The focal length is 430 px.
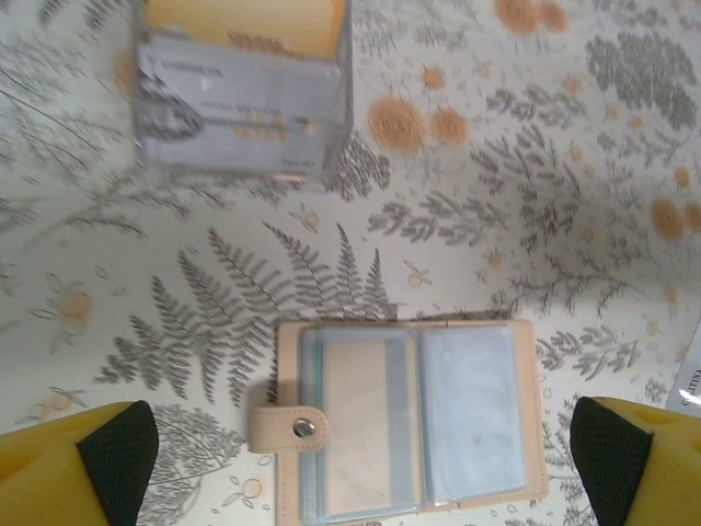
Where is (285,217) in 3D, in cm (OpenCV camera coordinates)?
(-3.9, -2.6, 24.3)

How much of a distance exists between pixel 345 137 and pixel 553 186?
0.187 m

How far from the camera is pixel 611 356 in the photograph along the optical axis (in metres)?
0.309

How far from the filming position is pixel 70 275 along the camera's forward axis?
0.199 meters

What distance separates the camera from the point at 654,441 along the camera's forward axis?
69mm

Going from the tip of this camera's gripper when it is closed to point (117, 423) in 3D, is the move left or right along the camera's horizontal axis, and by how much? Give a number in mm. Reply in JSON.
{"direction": "left", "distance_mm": 47}

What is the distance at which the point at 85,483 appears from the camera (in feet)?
0.236

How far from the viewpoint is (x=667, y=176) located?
0.378m

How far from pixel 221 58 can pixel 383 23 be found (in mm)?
153

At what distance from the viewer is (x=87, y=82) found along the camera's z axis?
219mm

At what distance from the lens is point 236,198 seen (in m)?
0.235

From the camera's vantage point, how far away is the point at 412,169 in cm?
28.1

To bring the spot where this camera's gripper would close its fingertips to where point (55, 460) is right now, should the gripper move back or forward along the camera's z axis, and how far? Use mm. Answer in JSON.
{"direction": "back", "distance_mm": 27}

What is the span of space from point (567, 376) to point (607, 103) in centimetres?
24.3

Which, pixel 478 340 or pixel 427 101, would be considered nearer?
pixel 478 340

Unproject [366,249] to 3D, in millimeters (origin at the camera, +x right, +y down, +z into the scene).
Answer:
(7, -9, 257)

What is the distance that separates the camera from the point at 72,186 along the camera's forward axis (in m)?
0.207

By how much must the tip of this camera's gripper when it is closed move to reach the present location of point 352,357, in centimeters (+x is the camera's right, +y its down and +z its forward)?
(-0.3, 1.6, 13.5)

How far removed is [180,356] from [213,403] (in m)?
0.028

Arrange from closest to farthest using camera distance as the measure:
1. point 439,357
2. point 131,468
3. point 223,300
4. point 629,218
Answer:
point 131,468 < point 223,300 < point 439,357 < point 629,218

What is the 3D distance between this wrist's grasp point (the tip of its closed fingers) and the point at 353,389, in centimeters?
13.6

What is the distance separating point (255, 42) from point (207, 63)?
31mm

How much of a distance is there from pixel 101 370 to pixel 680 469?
213mm

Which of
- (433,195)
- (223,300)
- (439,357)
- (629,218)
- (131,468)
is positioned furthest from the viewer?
(629,218)

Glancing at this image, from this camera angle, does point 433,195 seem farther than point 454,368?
Yes

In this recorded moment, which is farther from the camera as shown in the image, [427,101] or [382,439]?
[427,101]

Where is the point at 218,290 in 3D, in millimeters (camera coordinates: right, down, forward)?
(-70, 14, 221)
